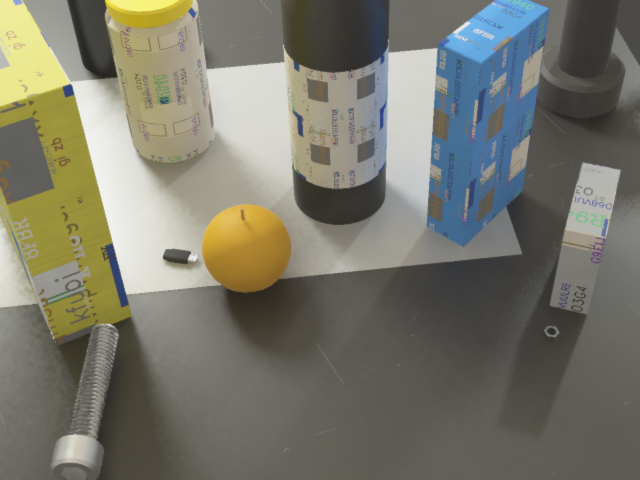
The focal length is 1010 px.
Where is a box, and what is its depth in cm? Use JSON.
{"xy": [584, 237], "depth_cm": 68.6}
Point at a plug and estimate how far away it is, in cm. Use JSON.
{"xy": [179, 256], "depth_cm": 78.4}
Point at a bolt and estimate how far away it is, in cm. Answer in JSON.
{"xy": [87, 411], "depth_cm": 66.3}
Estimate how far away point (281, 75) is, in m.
0.951
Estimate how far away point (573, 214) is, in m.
0.696
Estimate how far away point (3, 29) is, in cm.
63.9
